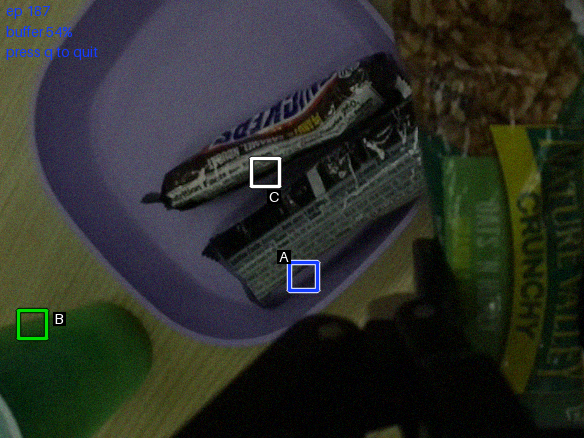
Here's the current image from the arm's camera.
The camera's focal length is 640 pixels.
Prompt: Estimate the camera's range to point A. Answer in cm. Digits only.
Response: 33.9

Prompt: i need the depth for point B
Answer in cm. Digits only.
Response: 32.3

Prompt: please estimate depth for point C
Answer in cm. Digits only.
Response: 31.0

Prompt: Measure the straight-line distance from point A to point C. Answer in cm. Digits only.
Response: 6.3

